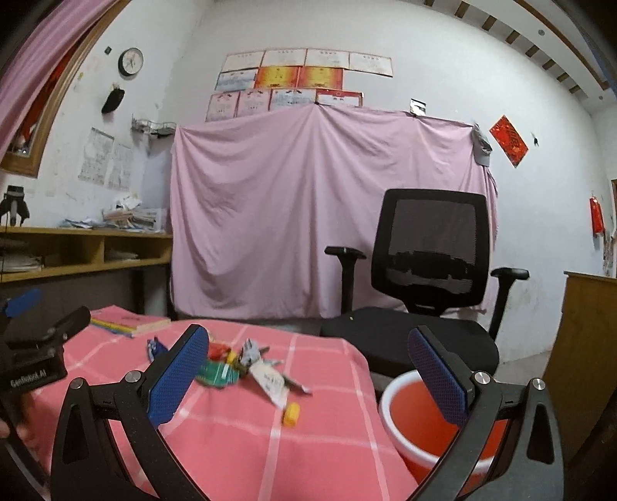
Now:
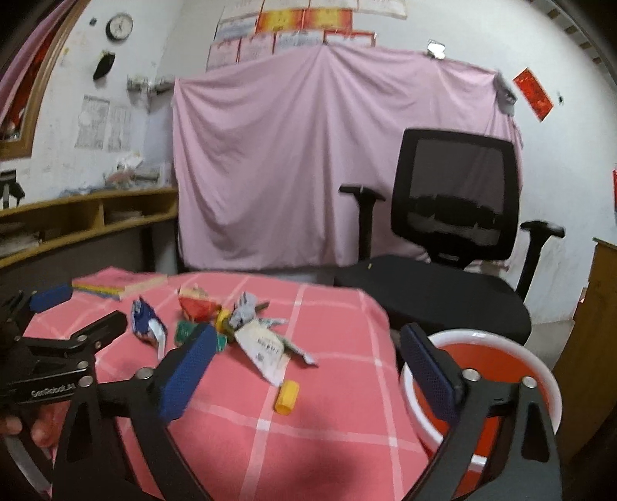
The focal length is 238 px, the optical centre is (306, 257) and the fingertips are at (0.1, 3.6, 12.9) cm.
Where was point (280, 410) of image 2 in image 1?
[287, 422]
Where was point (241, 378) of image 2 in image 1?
[254, 402]
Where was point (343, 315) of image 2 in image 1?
[330, 358]
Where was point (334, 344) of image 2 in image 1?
[324, 379]
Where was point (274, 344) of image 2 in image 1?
[277, 378]
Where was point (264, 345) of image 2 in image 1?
[269, 379]
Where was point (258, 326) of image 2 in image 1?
[263, 364]
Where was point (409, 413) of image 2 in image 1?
[386, 429]
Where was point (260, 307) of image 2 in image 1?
[262, 351]
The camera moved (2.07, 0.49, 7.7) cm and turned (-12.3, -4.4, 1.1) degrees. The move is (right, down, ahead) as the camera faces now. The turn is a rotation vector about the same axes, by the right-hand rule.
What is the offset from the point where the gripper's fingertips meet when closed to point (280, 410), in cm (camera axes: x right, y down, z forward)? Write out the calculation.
Same point in image 1: (287, 422)
Lens distortion: too large to triangulate
Depth by eye: about 15.8 cm
Right of the camera: about -2.0 cm
Down from the camera: about 12.0 cm
Offset = (right, down, depth) - fingertips = (-2.0, 12.0, 15.8) - (0.1, 3.6, 12.9) = (-2.1, 8.4, 2.9) cm
Would the fingertips close on that exact spot? no
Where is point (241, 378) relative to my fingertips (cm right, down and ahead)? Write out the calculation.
Same point in image 1: (254, 402)
Lens distortion: too large to triangulate
Depth by eye: about 19.1 cm
Right of the camera: about -5.9 cm
Down from the camera: about 11.1 cm
Offset = (right, down, depth) - fingertips = (-5.9, 11.1, 19.1) - (0.1, 3.6, 12.9) = (-6.0, 7.5, 6.2) cm
Would the fingertips close on that exact spot? no
